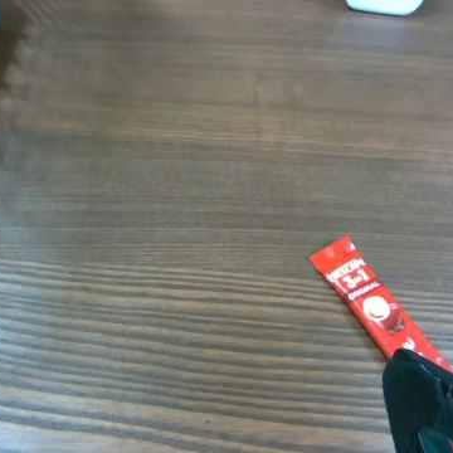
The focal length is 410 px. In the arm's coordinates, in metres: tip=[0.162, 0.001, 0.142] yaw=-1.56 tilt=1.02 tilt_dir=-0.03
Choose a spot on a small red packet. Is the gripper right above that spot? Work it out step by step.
Small red packet: at (397, 334)
Going straight down, the gripper lands at: (162, 435)
Offset right in the image ~ 0.148 m
Offset up in the image ~ 0.059 m
Image right, in the arm's axes = (cos(yaw), sin(yaw)) = (cos(-1.56), sin(-1.56)) = (0.011, -1.000)
Image up, in the arm's axes = (-sin(yaw), cos(yaw)) = (1.000, 0.011)
Move = offset right * image right + offset up * image up = 0.148 * (0.011, -1.000) + 0.059 * (1.000, 0.011) = (0.061, -0.147) m
Target = tip + move = (0.162, 0.001) + (0.061, -0.147) = (0.223, -0.146) m
Length of the move = sqrt(0.061**2 + (-0.147)**2) = 0.159 m
Lined up (within 0.02 m)? 0.159 >= 0.02, so no
